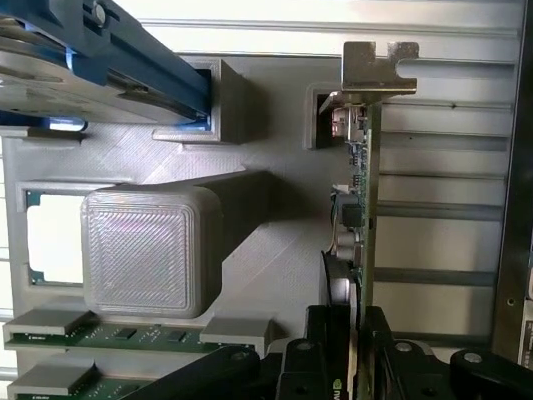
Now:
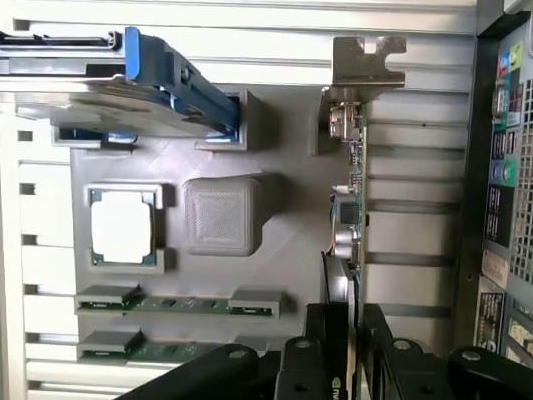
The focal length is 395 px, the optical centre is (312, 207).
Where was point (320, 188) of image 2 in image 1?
[320, 189]
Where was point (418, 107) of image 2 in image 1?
[446, 83]
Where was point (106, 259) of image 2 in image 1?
[47, 278]
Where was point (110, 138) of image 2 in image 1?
[52, 124]
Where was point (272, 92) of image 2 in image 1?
[259, 66]
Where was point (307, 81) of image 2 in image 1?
[304, 50]
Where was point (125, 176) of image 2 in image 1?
[72, 172]
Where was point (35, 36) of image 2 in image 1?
out of view
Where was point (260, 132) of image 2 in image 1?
[243, 118]
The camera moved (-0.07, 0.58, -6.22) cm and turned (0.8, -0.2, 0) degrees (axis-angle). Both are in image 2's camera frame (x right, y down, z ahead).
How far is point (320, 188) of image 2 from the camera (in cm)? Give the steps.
In image 1: (320, 189)
Lens distortion: small
With the camera's turn undone = (320, 189) rotated by (-0.8, 0.2, 0) degrees = (321, 195)
Disparity in y = 195 - 188 = 7 px, too small to triangulate
Depth ~ 28.3 cm
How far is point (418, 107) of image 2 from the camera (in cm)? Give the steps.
In image 1: (446, 83)
Lens distortion: small
With the camera's turn undone = (446, 83) rotated by (-0.8, 0.2, 0) degrees = (447, 89)
Disparity in x = 447 - 418 = 29 px
Pixels from centre = 447 - 312 = 135 px
Depth = (focal length * move right - pixels from centre * move ahead) / disparity = (395 * (-0.07) - 135 * (-6.22)) / 29 = (-27.65 - (-839.7)) / 29 = 812.05 / 29 = 28.0 cm
